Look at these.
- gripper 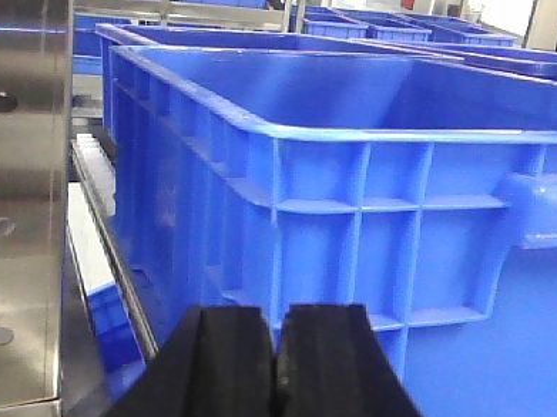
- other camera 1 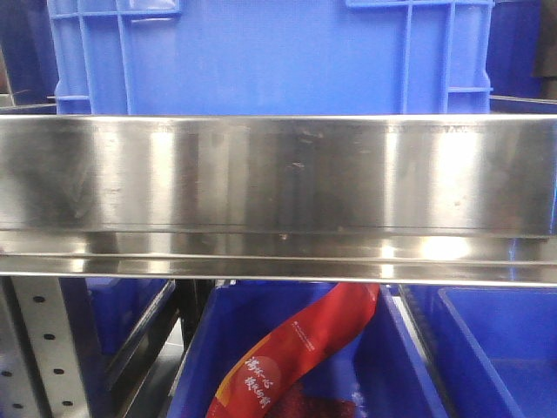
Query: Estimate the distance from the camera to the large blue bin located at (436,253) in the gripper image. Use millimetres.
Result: 301
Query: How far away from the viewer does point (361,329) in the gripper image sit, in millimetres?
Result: 104
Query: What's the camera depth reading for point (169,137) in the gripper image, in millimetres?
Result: 418
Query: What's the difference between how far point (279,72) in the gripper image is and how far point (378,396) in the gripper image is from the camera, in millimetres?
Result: 596
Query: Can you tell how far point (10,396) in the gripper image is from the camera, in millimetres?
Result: 285
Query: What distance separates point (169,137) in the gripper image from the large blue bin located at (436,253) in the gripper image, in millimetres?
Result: 186
